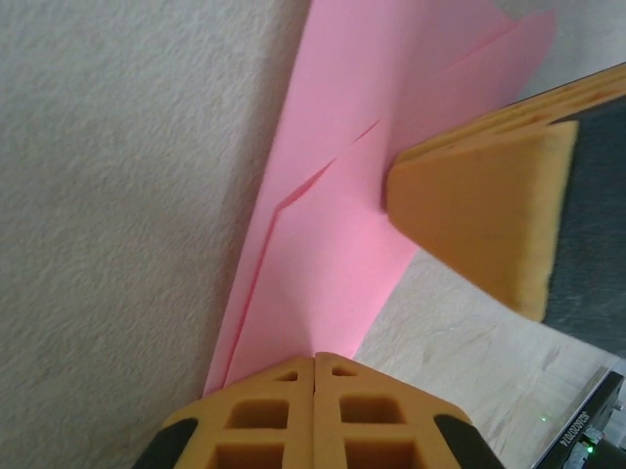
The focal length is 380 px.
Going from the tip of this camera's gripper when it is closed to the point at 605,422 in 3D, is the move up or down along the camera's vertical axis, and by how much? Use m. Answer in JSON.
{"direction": "down", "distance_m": 0.140}

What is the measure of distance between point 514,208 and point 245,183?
4.8 cm

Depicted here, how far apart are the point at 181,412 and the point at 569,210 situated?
7.3cm

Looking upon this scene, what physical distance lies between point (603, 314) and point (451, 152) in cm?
3.8

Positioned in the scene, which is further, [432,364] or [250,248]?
[432,364]

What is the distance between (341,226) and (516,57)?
0.077m

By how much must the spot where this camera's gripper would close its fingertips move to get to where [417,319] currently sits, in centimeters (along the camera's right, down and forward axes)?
(3.4, -0.6, 2.9)

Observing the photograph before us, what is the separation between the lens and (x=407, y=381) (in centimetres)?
13.1

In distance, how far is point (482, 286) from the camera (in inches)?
2.88

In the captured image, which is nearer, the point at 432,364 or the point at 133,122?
the point at 133,122

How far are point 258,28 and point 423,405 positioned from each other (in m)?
0.070

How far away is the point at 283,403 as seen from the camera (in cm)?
7.1

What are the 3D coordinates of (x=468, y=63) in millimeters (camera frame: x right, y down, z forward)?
(41, -44, 98)

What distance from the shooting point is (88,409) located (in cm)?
6.6

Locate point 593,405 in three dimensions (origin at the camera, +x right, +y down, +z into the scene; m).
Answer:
(0.262, 0.160, 0.347)

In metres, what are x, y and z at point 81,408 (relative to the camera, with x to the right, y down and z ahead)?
(-0.039, 0.031, 0.065)

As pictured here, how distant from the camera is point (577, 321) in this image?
0.065m

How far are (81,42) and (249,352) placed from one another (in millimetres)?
63

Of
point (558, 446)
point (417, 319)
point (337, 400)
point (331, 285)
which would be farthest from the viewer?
point (558, 446)

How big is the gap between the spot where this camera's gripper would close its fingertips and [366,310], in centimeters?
2.2

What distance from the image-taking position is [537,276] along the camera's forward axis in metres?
0.065

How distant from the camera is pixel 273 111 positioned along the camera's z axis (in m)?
0.070

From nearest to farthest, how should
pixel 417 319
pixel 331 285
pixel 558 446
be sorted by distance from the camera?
pixel 331 285
pixel 417 319
pixel 558 446

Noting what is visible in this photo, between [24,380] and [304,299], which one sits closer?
[24,380]

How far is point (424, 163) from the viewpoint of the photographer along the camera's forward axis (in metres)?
0.080

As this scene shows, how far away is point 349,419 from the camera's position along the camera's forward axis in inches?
2.89

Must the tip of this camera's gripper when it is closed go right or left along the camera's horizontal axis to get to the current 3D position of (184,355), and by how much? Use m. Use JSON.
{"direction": "left", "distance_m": 0.025}
